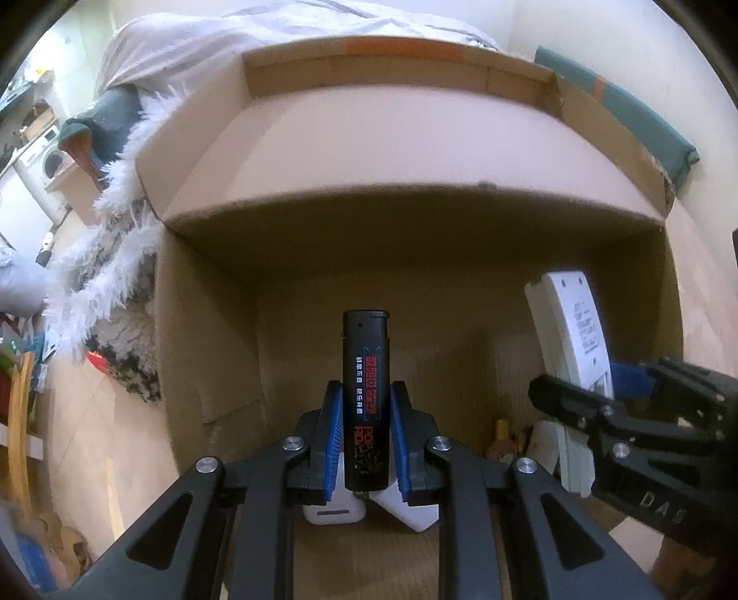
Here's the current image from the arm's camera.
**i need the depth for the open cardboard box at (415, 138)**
10.9cm

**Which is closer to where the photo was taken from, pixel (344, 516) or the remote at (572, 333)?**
the remote at (572, 333)

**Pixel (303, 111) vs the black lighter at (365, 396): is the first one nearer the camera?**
no

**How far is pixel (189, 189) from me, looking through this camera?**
9.3cm

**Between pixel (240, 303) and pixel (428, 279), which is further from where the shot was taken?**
pixel (428, 279)

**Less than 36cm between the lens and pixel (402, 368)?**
yes

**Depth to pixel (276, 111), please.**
13.9cm

